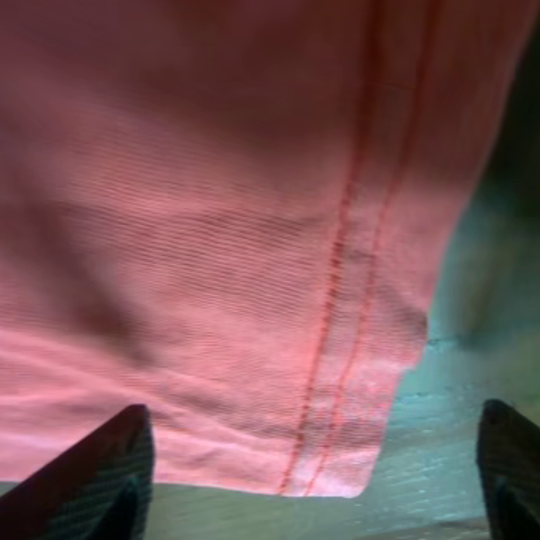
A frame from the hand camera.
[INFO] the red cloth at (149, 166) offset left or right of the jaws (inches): 0.9 left
